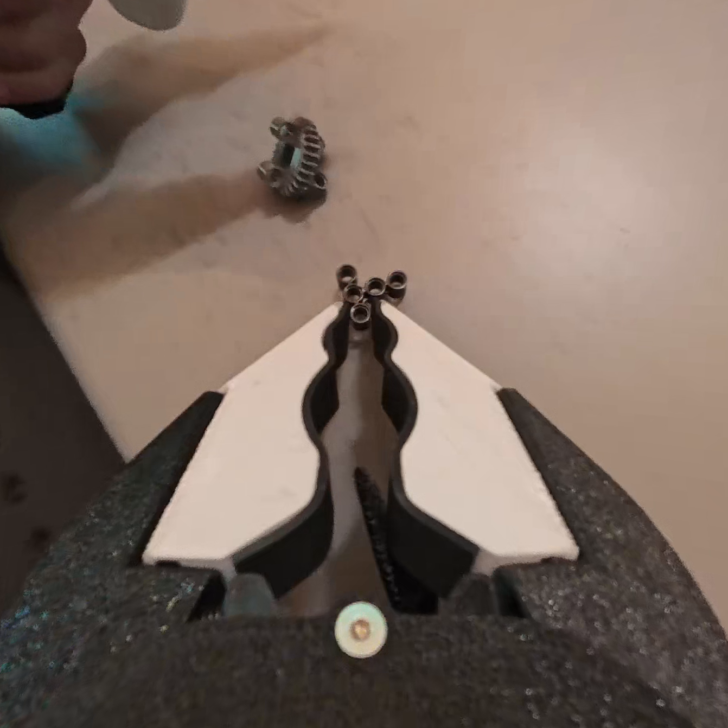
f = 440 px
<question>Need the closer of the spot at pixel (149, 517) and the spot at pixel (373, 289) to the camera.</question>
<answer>spot at pixel (149, 517)</answer>
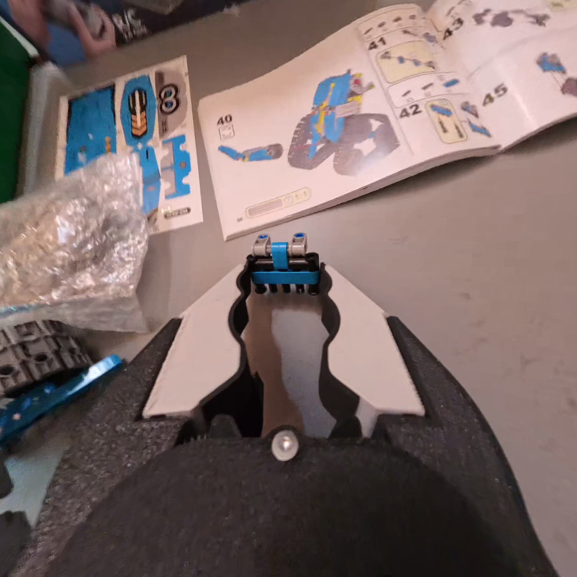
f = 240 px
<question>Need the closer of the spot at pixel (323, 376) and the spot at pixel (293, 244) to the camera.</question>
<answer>spot at pixel (323, 376)</answer>
